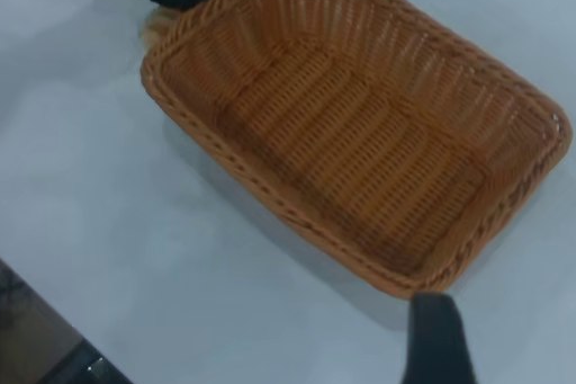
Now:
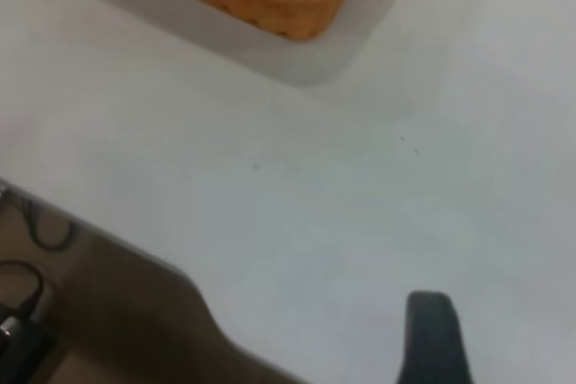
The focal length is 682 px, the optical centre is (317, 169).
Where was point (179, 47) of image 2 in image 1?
[290, 270]
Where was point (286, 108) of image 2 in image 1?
[374, 351]
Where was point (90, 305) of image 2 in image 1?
hidden
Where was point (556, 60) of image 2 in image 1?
out of view
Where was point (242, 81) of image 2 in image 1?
[340, 315]
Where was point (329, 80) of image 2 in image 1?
hidden
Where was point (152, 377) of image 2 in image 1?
out of view
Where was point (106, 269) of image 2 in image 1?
hidden
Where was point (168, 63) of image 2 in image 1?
[278, 284]
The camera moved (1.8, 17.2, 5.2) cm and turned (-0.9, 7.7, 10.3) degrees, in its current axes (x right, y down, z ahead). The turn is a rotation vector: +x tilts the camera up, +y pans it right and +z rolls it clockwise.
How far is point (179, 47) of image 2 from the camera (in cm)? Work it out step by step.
Same point in image 1: (290, 270)
Lens distortion: small
Without the rotation = (290, 270) rotated by (0.9, -7.7, -10.3) degrees = (216, 272)
Parallax in y = 272 - 47 = 225 px
Pixels from centre = 272 - 169 = 103 px
Depth = (focal length · move down - pixels from centre · move ahead) / parallax = (682 · 17.2 - 103 · 5.2) / 225 = (11730.4 - 535.6) / 225 = 11194.8 / 225 = 49.8 cm
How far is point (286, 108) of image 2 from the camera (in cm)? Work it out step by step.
Same point in image 1: (374, 351)
Lens distortion: small
Without the rotation = (374, 351) rotated by (0.9, -7.7, -10.3) degrees = (313, 334)
Parallax in y = 334 - 108 = 226 px
Pixels from centre = 334 - 169 = 165 px
Depth = (focal length · move down - pixels from centre · move ahead) / parallax = (682 · 17.2 - 165 · 5.2) / 226 = (11730.4 - 858) / 226 = 10872.4 / 226 = 48.1 cm
